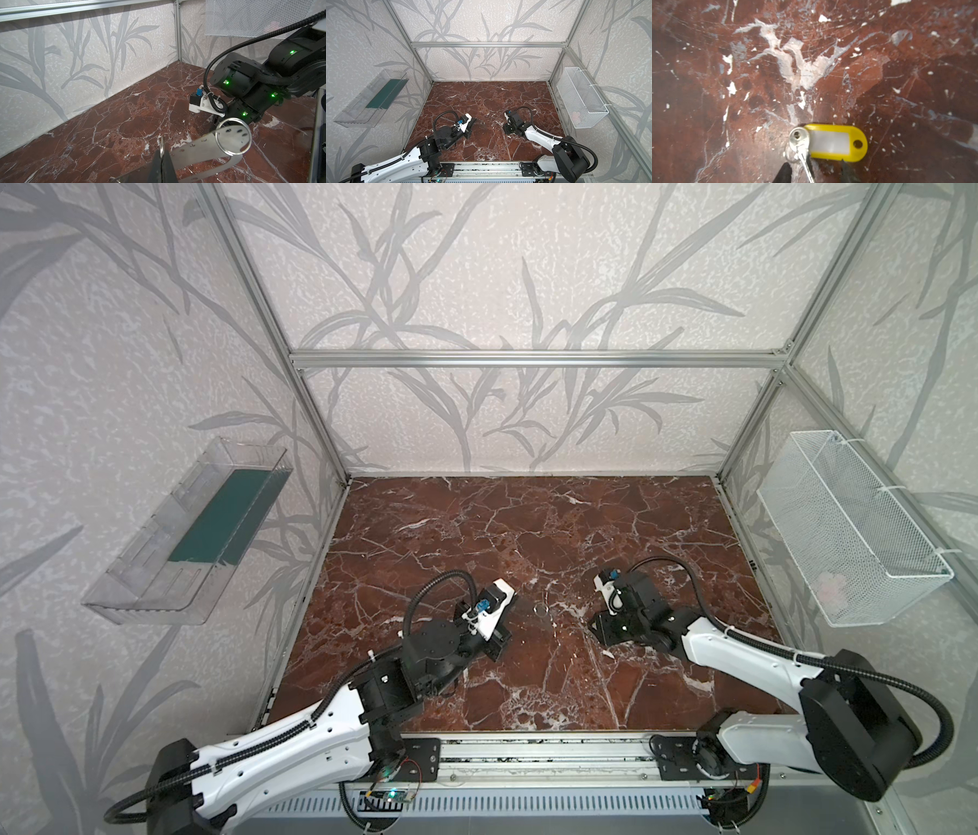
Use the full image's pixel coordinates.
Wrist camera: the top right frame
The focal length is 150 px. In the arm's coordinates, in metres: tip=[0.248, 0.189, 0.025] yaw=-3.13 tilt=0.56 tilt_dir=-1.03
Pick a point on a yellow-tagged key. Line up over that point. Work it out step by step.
Yellow-tagged key: pixel (836, 142)
Where the gripper would land: (818, 158)
Gap right in the image ≈ 0.012 m
Gap up in the image ≈ 0.013 m
Image right, in the arm's axes = (cos(yaw), sin(yaw)) = (cos(-3.13), sin(-3.13)) = (-1.000, -0.012)
Image up, in the arm's axes = (-sin(yaw), cos(yaw)) = (0.012, -1.000)
Move = gap right · image right + gap up · image up = 0.012 · (-1.000, -0.012) + 0.013 · (0.012, -1.000) = (-0.012, -0.013) m
Target = tip + move = (0.248, 0.189) + (-0.012, -0.013) = (0.236, 0.176) m
Length of the move = √((-0.012)² + (-0.013)²) = 0.018 m
Lined up to begin with (within 0.02 m)? 0.018 < 0.02, so yes
